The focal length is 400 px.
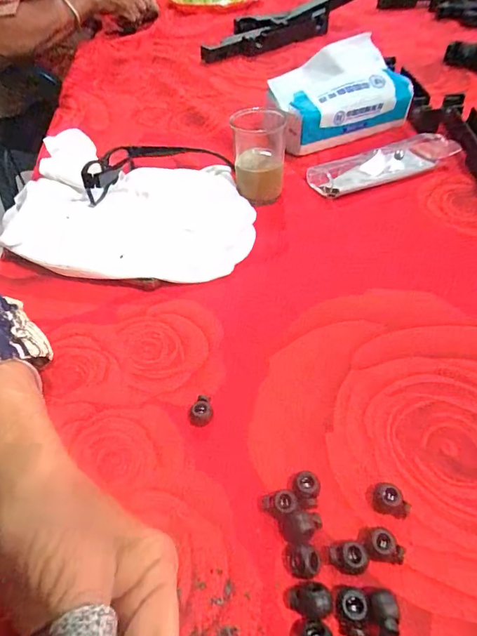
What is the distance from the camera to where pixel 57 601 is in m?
0.15

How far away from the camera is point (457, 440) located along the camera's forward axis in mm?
244

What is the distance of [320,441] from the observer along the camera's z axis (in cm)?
25.0

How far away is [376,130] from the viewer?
0.49 metres

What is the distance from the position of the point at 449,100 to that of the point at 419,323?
0.35 meters

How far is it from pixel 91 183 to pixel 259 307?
0.19 m

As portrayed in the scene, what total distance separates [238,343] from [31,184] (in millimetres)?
261

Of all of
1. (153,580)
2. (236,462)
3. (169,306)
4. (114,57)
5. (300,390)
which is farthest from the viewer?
(114,57)

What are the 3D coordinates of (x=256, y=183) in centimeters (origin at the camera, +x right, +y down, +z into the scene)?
(1.8, -13.5, 40.5)

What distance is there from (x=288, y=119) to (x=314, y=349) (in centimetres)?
28.8

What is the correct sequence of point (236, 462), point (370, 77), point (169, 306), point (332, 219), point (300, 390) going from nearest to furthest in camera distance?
point (236, 462) < point (300, 390) < point (169, 306) < point (332, 219) < point (370, 77)

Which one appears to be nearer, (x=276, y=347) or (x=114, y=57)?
(x=276, y=347)

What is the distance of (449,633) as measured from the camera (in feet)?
0.61

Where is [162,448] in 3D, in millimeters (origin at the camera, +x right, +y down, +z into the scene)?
(-48, 83, 256)

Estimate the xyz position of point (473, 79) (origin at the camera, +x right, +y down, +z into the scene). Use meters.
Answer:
(0.325, -0.329, 0.555)

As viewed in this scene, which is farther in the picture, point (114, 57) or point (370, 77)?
point (114, 57)

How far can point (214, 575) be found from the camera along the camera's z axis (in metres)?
0.21

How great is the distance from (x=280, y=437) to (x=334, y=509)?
0.168ft

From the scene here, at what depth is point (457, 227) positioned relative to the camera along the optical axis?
36.7 centimetres

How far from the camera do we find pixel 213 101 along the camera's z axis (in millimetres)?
602

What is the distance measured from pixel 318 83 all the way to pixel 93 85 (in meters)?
0.42

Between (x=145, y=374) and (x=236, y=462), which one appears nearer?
(x=236, y=462)

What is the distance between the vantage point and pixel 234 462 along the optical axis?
0.807 feet
